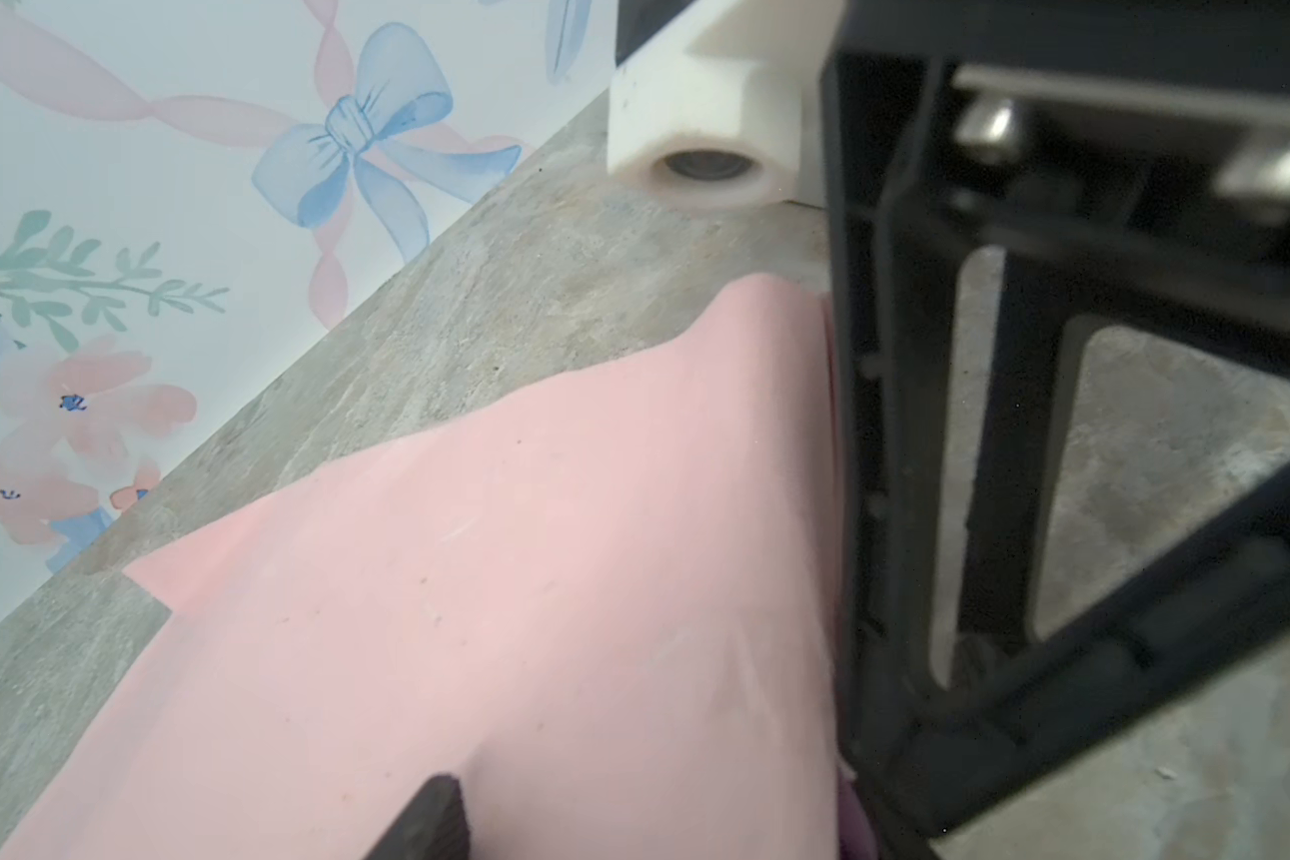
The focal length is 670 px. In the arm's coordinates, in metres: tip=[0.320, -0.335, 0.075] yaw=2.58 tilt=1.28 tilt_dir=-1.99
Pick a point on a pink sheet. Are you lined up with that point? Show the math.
Pink sheet: at (531, 600)
Spot straight below the gripper: (662, 801)
Error right in the image ≈ -0.017 m
Error up in the image ≈ 0.026 m
Image right, in the arm's axes = (cos(yaw), sin(yaw)) = (cos(2.58), sin(2.58)) = (-0.846, 0.533)
Image up, in the arm's axes = (-sin(yaw), cos(yaw)) = (-0.533, -0.846)
Move = error right * image right + error up * image up = -0.017 * (-0.846, 0.533) + 0.026 * (-0.533, -0.846) = (0.001, -0.031) m
New position = tip + move = (0.320, -0.335) + (0.001, -0.031) = (0.321, -0.366) m
Distance to move = sqrt(0.001^2 + (-0.031)^2) = 0.031 m
Lined up (within 0.02 m)? 0.031 >= 0.02, so no
